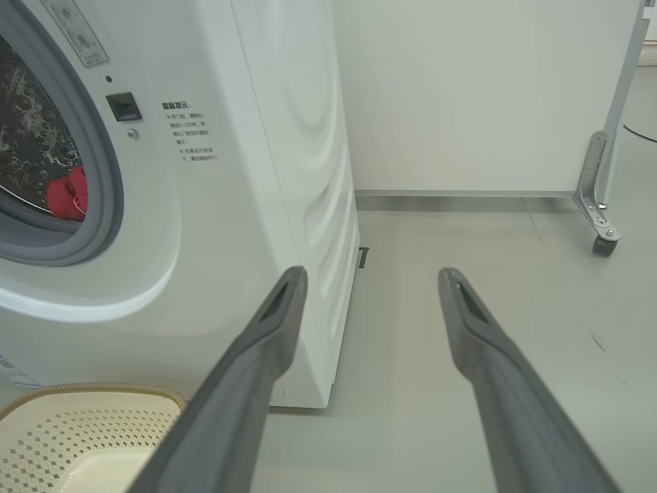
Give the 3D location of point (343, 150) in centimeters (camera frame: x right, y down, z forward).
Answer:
(2.9, -17.7, 62.5)

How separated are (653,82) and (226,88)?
2.462 m

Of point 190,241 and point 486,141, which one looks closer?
point 190,241

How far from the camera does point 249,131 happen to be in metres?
0.271

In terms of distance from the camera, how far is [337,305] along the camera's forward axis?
0.555m

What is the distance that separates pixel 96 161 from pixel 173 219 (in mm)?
77

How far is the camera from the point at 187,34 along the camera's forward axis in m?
0.215

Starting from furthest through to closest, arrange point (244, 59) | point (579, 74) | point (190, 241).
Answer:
point (579, 74), point (190, 241), point (244, 59)

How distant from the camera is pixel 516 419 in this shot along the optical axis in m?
0.058

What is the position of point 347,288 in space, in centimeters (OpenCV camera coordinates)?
(3.8, 8.3, 65.4)

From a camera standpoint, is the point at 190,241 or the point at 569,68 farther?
the point at 569,68

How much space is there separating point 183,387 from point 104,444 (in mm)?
143

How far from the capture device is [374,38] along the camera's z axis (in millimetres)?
670

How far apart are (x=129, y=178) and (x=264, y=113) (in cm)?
13.6

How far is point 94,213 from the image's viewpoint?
13.39 inches

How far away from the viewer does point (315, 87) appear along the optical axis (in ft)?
1.454

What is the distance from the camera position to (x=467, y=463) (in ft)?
1.378
